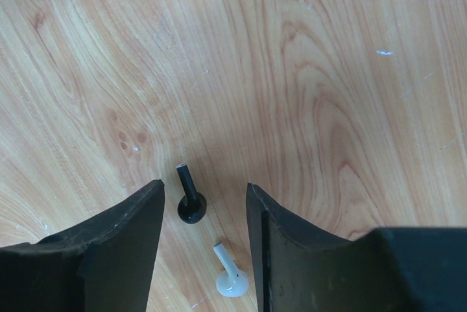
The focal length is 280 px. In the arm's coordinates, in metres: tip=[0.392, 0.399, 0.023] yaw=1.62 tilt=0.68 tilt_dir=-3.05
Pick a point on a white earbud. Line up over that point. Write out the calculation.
White earbud: at (232, 281)
Spot straight below the gripper: (204, 184)
Offset right in the picture: about 0.015 m
Offset up in the picture: about -0.053 m
Picture right, in the arm's axes = (cos(yaw), sin(yaw)) = (cos(1.62), sin(1.62)) = (-0.049, 0.999)
Picture up, in the arm's axes = (-sin(yaw), cos(yaw)) = (-0.999, -0.049)
Move = offset right * picture right + offset up * picture up = 0.015 * (-0.049, 0.999) + (-0.053) * (-0.999, -0.049) = (0.052, 0.018) m
New position = tip + move = (0.392, 0.399) + (0.052, 0.018) = (0.444, 0.417) m
Length of the move = sqrt(0.052^2 + 0.018^2) = 0.055 m
Lined up before moving (within 0.02 m)? 0.055 >= 0.02, so no
